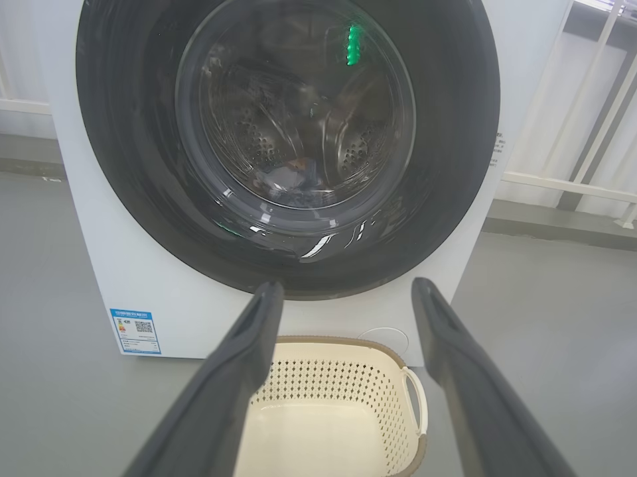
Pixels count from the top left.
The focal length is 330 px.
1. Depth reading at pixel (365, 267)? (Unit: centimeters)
45.1cm, roughly.
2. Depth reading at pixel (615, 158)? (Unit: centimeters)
125.0cm, roughly.
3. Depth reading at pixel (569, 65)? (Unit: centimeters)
108.0cm, roughly.
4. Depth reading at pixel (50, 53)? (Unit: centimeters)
35.4cm, roughly.
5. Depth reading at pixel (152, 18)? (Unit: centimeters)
32.4cm, roughly.
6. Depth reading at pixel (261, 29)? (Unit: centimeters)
35.9cm, roughly.
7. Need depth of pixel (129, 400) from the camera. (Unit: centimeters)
Close to 55.8cm.
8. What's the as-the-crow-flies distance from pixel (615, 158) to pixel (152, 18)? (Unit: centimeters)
approx 174.8cm
